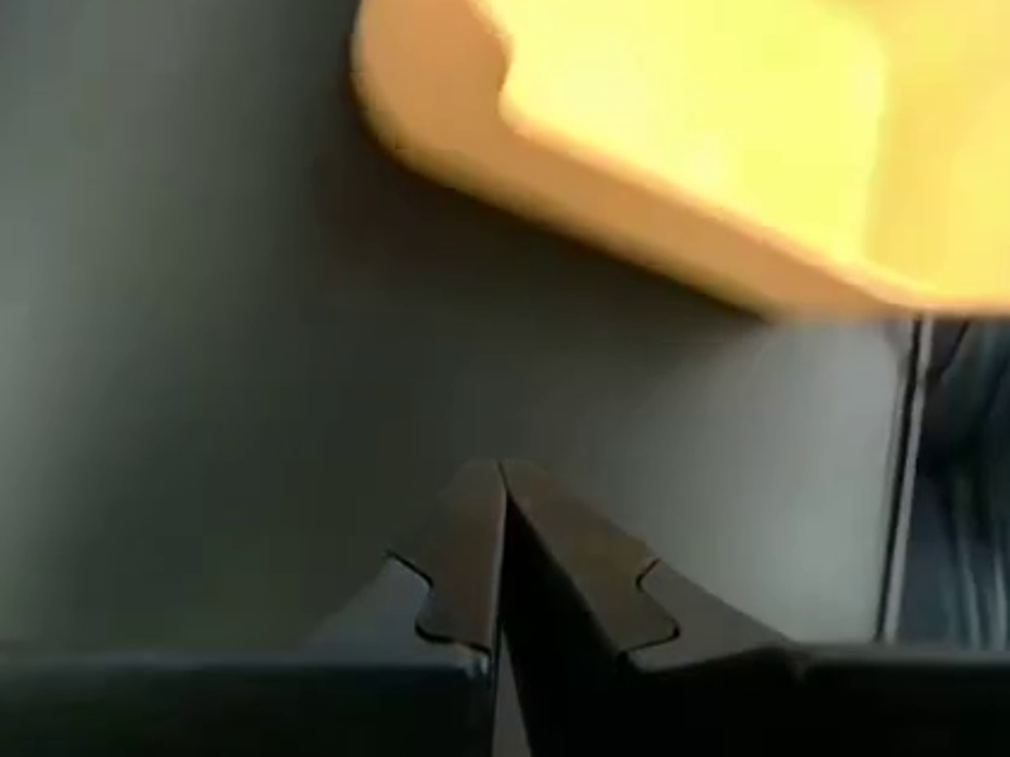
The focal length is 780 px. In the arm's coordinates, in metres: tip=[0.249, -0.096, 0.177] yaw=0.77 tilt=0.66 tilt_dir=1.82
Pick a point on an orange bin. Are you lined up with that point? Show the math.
Orange bin: pixel (733, 90)
Going straight down, the gripper lands at: (275, 513)
Error right in the image ≈ 0.192 m
Error up in the image ≈ 0.187 m
Image right, in the arm's axes = (cos(yaw), sin(yaw)) = (cos(0.77), sin(0.77)) = (0.718, 0.696)
Image up, in the arm's axes = (-sin(yaw), cos(yaw)) = (-0.696, 0.718)
Move = error right × image right + error up × image up = 0.192 × (0.718, 0.696) + 0.187 × (-0.696, 0.718) = (0.008, 0.268) m
Target = tip + move = (0.249, -0.096) + (0.008, 0.268) = (0.257, 0.172) m
Length of the move = √(0.008² + 0.268²) = 0.268 m
Lined up (within 0.02 m)? 0.268 ≥ 0.02, so no
